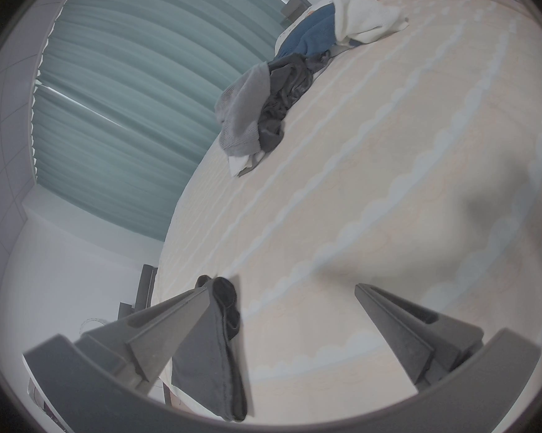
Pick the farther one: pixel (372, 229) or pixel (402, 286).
pixel (372, 229)

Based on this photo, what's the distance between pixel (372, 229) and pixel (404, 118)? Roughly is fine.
4 inches

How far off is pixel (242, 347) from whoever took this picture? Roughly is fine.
7 inches

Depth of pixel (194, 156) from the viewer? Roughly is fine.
60 inches

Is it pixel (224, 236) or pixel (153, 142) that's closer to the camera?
pixel (224, 236)

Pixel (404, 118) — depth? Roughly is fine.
4 inches

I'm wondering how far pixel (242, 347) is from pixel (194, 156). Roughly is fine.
69 inches

